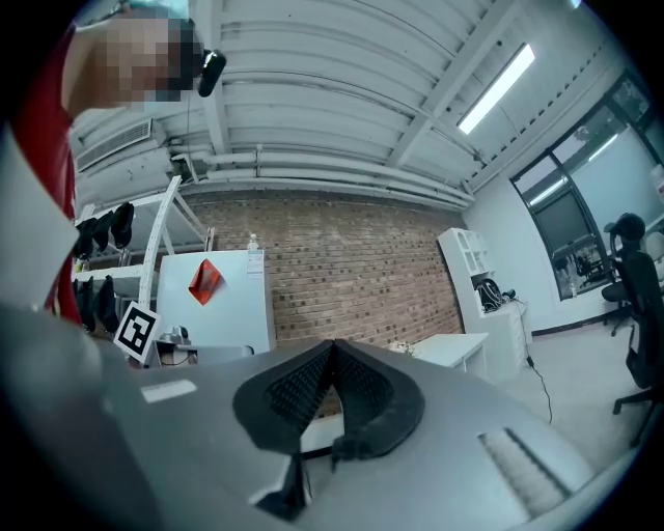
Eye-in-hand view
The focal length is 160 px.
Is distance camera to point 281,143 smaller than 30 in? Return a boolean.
false
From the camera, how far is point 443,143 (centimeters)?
That's 146.6 cm.
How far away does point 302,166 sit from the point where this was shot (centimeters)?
Close to 141.3 cm.
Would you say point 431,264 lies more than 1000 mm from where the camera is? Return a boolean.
true
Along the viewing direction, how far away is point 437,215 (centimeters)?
Depth: 216.8 cm.
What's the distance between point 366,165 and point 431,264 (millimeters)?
~1368 mm
